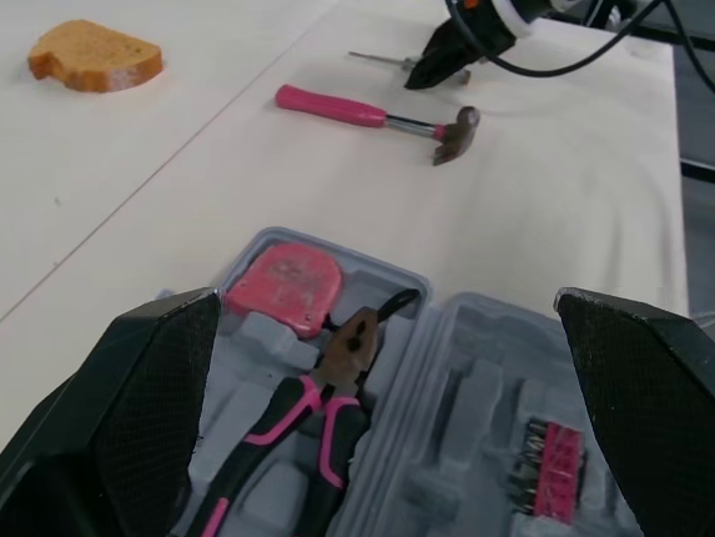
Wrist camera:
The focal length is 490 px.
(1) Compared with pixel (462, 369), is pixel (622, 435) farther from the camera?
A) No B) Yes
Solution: A
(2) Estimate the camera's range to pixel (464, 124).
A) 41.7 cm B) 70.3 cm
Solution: A
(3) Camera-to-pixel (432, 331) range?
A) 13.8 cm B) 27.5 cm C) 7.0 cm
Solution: B
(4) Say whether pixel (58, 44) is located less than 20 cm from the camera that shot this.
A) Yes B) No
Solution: B
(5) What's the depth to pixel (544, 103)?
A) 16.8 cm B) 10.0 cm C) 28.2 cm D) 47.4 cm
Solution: D
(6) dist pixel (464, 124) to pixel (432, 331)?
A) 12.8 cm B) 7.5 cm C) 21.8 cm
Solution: C
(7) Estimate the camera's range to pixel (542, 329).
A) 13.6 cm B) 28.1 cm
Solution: B
